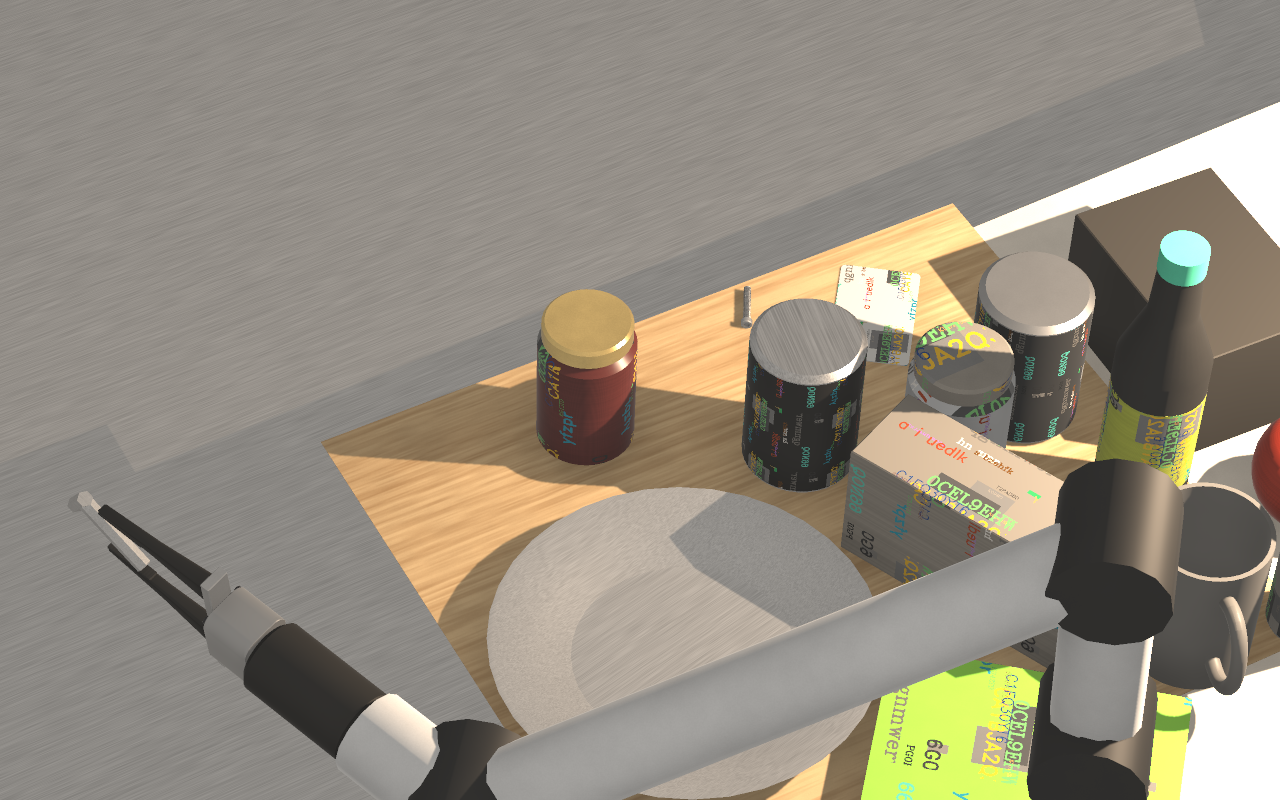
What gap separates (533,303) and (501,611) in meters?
1.253

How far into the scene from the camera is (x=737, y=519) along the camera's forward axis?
2248mm

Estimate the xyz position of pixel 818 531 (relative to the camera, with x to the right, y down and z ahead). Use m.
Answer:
(0.112, 0.082, 2.236)

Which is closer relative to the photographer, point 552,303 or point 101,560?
point 552,303

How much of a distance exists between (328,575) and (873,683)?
144.2 centimetres

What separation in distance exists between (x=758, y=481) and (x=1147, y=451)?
253mm

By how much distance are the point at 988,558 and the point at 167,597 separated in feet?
1.492

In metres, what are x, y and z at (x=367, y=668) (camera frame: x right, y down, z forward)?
(-0.238, 0.235, 3.119)

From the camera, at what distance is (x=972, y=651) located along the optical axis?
5.898 ft

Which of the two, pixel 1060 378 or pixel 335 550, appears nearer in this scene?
pixel 1060 378

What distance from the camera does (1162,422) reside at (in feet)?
7.176

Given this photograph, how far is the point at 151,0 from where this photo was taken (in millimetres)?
3698

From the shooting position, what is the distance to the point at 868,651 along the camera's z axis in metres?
1.796

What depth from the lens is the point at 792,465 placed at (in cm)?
226.3

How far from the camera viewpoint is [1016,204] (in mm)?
3531

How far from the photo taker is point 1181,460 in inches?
87.50
